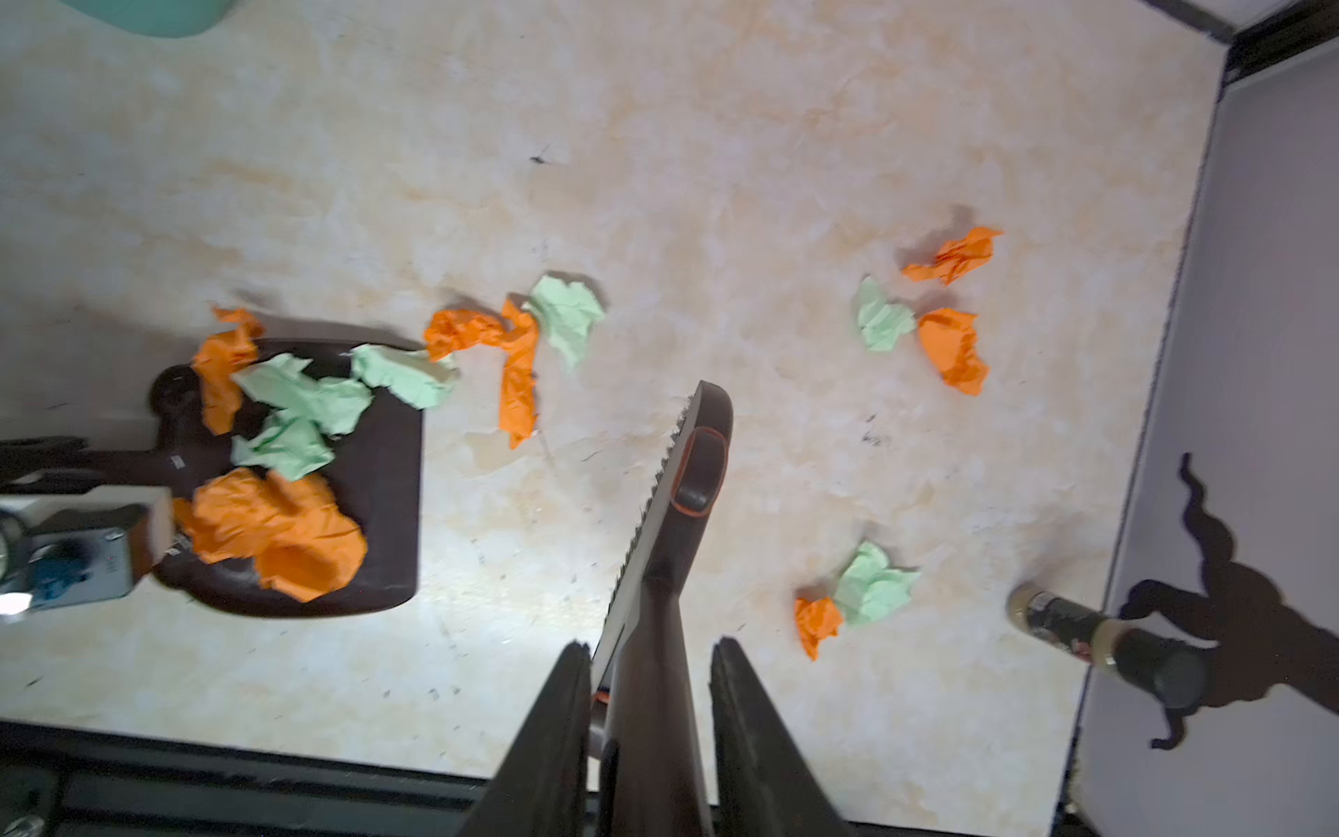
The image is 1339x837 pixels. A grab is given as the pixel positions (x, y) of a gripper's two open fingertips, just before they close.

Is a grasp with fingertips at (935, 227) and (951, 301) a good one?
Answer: Yes

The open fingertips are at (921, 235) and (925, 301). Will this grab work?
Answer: Yes

